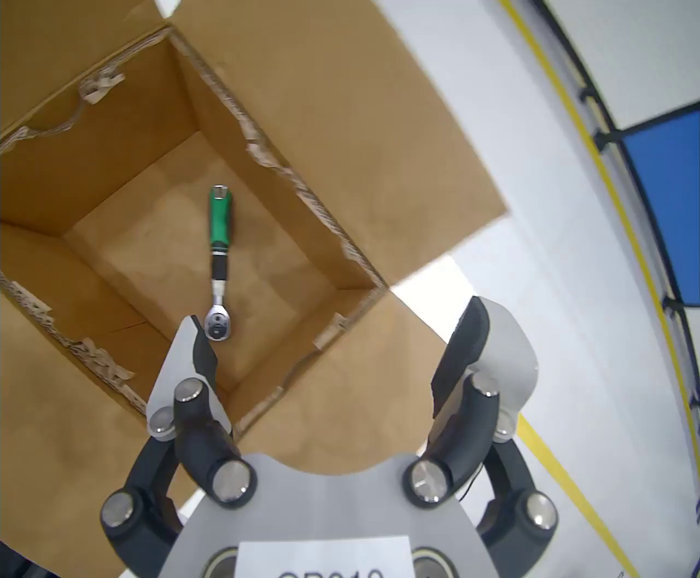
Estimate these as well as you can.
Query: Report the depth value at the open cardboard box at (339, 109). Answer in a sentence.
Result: The distance between the lens and the open cardboard box at (339, 109) is 0.20 meters.
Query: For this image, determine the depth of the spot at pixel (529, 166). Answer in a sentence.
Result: The distance between the lens and the spot at pixel (529, 166) is 1.39 meters.
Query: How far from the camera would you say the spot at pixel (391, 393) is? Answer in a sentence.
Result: The range from the camera to the spot at pixel (391, 393) is 0.24 meters.
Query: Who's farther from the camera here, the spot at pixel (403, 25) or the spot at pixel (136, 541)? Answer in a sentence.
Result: Of the spot at pixel (403, 25) and the spot at pixel (136, 541), the one with the larger depth is the spot at pixel (403, 25).
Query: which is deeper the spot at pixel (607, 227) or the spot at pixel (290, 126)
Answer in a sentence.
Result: Between the spot at pixel (607, 227) and the spot at pixel (290, 126), the greater distance from the camera belongs to the spot at pixel (607, 227).
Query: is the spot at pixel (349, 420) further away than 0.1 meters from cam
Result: yes
